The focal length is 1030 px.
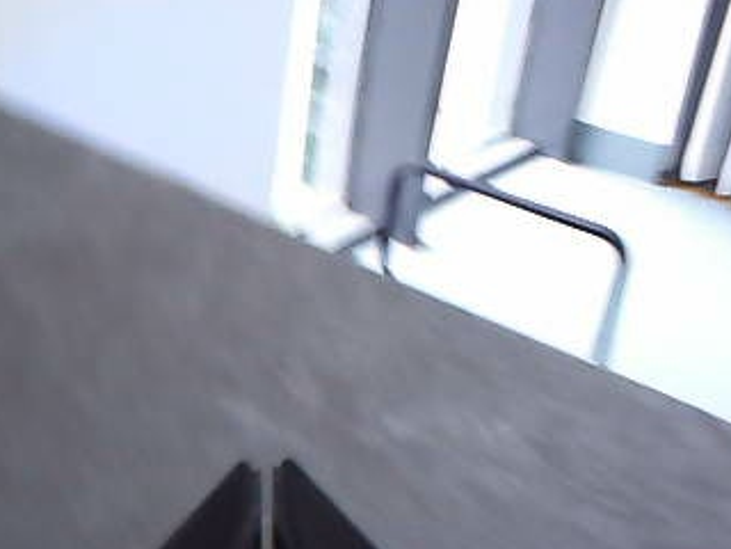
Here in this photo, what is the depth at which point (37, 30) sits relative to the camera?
984 millimetres

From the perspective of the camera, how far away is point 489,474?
386mm

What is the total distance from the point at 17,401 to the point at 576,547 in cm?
20.0

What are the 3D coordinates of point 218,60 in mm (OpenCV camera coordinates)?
(-178, -259, 1231)

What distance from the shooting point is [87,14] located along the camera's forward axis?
102.7 cm

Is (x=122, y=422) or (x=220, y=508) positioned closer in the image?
(x=220, y=508)

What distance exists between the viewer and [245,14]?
4.050 feet

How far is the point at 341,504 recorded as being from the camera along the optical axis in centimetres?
35.1

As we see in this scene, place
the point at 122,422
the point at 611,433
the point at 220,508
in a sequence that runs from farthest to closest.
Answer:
the point at 611,433 → the point at 122,422 → the point at 220,508

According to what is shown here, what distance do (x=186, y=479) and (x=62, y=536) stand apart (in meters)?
0.050

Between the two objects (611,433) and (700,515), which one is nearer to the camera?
(700,515)

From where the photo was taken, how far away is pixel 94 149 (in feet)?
1.909

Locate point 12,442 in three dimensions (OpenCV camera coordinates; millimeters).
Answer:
(-119, 57, 341)

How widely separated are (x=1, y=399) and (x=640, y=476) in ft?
0.785

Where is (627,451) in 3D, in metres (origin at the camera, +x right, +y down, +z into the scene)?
(0.101, 0.069, 0.419)

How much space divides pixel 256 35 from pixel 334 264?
0.819m

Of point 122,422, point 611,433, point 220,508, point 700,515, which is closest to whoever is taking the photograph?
point 220,508

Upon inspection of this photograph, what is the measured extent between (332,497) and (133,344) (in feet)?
0.362

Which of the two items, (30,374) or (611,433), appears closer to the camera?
(30,374)

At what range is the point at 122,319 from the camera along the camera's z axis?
1.394 ft

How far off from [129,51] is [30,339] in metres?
0.761

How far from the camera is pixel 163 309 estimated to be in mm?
440

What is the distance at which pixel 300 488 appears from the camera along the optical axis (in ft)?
0.381
